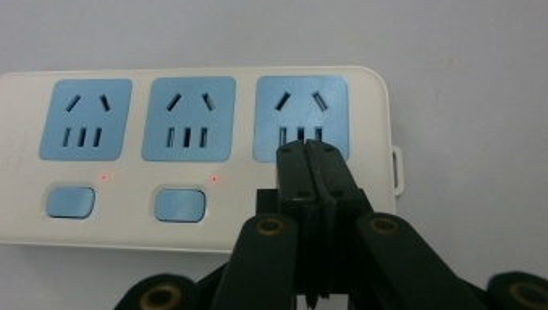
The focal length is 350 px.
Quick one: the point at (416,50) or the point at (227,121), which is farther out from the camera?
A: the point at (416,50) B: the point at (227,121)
A
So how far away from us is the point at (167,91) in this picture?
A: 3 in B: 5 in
B
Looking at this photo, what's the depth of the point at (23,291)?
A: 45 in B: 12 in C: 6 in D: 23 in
C
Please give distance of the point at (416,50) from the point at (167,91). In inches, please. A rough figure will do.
5 in.
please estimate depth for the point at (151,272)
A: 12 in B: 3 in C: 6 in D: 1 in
C
